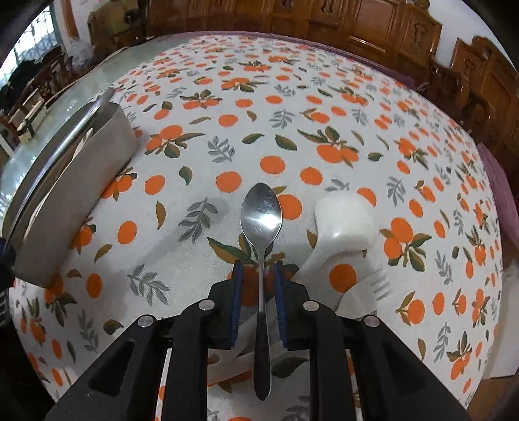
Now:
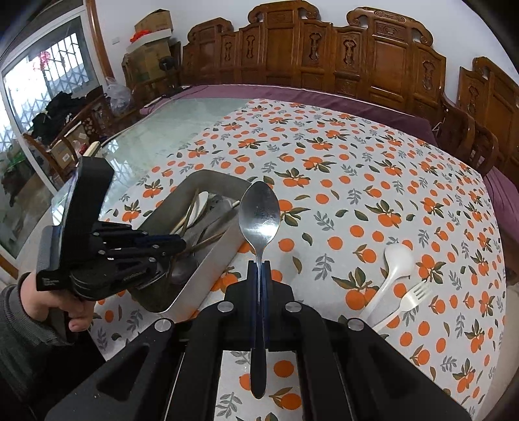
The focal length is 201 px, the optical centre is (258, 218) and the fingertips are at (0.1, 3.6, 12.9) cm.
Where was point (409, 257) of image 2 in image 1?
[368, 218]
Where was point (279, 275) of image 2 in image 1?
[134, 229]
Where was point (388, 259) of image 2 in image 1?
[320, 217]
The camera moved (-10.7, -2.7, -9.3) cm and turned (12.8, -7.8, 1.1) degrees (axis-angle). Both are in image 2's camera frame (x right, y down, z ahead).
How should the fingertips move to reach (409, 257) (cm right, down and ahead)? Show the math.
Same point in image 1: (368, 218)
Lens distortion: too large to triangulate
Depth ≈ 20.3 cm
Right of the camera ≈ 19.8 cm
Down from the camera ≈ 5.1 cm
Offset = (right, down, depth) − fingertips = (19.8, 5.1, 20.3) − (0.1, 3.6, 12.9) = (19.7, 1.5, 7.4) cm
Between the fingers? no
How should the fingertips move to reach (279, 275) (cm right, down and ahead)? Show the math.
Same point in image 1: (134, 229)
Lens distortion: too large to triangulate
Depth ≈ 23.9 cm
Right of the camera ≈ 2.6 cm
Down from the camera ≈ 7.0 cm
Offset = (right, down, depth) − fingertips = (2.6, 7.0, 23.9) − (0.1, 3.6, 12.9) = (2.5, 3.4, 11.0) cm
Between the fingers? no
